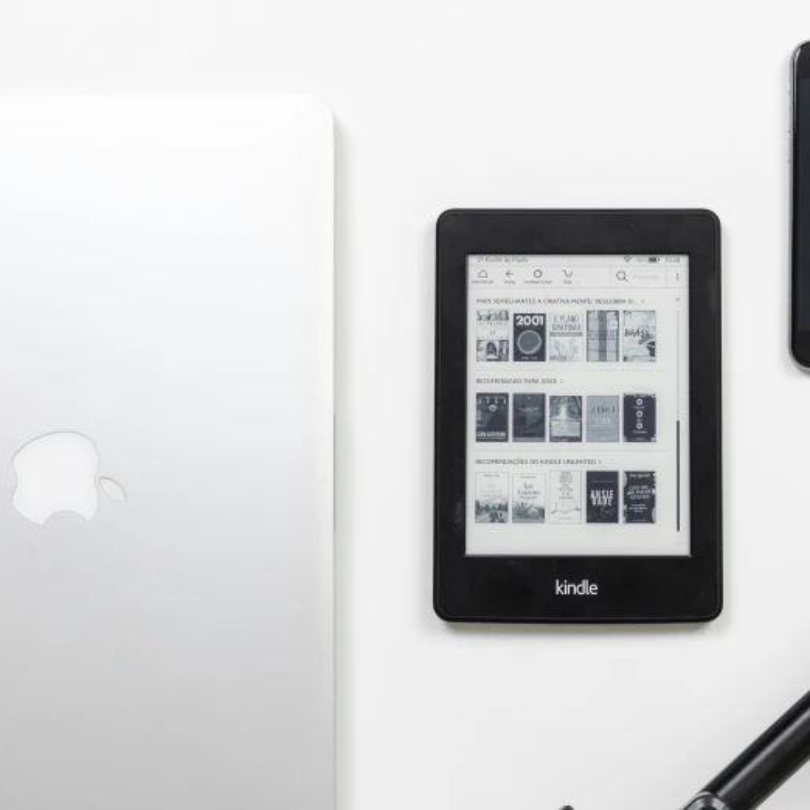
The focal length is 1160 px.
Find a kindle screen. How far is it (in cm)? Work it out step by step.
Position in the image: (578, 405)
Edges: (578, 256), (578, 554)
Apparent size = 554 − 256 = 298 px
Actual size ≈ 12.4 cm
Distance from the camera = focal length × actual size ÷ apparent size = 1160 × 12.4 ÷ 298 = 48.3 cm
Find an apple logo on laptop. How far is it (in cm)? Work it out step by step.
Position in the image: (59, 478)
Edges: (17, 480), (117, 481)
Apparent size = √((117 − 17)² + (481 − 480)²) = 100 px
Actual size ≈ 4.0 cm
Distance from the camera = focal length × actual size ÷ apparent size = 1160 × 4.0 ÷ 100 = 46.4 cm
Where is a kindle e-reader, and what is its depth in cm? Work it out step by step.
Position in the image: (578, 416)
Edges: (578, 211), (578, 621)
Apparent size = 621 − 211 = 410 px
Actual size ≈ 17.0 cm
Distance from the camera = focal length × actual size ÷ apparent size = 1160 × 17.0 ÷ 410 = 48.1 cm
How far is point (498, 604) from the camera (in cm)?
48.0
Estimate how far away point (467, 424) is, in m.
0.48
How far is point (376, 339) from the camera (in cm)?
49.2
